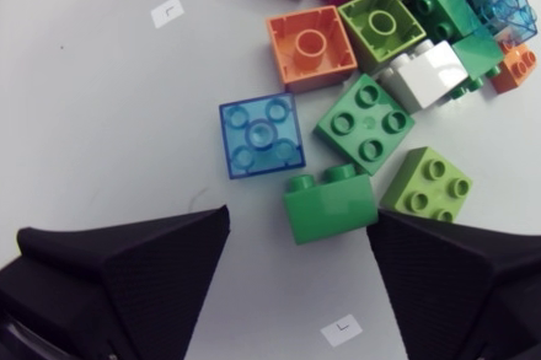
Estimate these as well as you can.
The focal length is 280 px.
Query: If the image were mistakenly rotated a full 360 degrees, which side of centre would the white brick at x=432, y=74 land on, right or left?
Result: right
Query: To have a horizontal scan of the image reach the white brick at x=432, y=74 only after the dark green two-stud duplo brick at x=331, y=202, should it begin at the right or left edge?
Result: left
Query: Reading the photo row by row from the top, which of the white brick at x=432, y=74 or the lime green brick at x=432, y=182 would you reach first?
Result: the white brick
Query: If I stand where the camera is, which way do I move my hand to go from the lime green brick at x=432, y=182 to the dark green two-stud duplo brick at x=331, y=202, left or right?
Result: left
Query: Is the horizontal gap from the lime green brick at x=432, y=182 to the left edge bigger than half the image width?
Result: yes
